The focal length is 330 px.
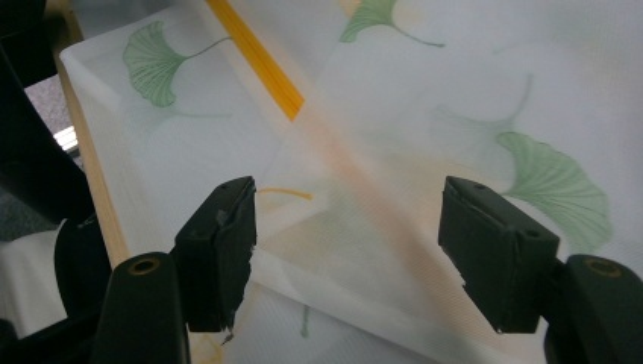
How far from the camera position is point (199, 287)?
2.70 inches

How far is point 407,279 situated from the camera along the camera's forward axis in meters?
0.119

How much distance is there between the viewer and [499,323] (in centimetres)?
7.1

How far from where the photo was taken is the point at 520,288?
68mm

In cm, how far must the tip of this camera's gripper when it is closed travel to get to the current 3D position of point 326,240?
2.5

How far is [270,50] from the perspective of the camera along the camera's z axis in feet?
0.585

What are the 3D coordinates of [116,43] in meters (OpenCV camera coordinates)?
(-0.119, -0.080, 0.190)

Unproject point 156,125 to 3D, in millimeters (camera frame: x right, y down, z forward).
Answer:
(-82, -28, 164)

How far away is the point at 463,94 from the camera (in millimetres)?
155

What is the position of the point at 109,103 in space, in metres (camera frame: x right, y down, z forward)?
(-0.111, -0.041, 0.173)

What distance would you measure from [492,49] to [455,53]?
0.018 meters

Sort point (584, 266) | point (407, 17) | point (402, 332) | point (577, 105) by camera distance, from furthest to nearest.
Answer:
point (407, 17) > point (577, 105) > point (402, 332) > point (584, 266)

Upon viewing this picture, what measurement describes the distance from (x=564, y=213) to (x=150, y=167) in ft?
0.577

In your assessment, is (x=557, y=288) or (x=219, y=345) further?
(x=219, y=345)

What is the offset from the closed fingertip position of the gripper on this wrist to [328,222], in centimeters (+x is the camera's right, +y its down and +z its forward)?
(-0.6, 1.0, 2.0)

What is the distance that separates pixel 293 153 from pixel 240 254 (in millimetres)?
73

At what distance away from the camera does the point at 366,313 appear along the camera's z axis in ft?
0.379

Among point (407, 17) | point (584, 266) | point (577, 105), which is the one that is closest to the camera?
point (584, 266)

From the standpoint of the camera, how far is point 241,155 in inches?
5.96

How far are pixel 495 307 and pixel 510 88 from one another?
0.119 meters

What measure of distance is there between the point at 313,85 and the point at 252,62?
3.7cm

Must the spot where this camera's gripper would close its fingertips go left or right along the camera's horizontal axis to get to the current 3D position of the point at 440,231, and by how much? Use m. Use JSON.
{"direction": "right", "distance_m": 0.032}

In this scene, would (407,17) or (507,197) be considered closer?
(507,197)

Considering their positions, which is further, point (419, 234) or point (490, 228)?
point (419, 234)

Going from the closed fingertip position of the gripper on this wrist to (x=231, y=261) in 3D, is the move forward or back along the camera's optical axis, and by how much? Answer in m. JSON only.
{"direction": "back", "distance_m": 0.036}

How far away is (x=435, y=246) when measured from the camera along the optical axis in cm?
12.4

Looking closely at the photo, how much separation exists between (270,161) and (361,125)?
45mm
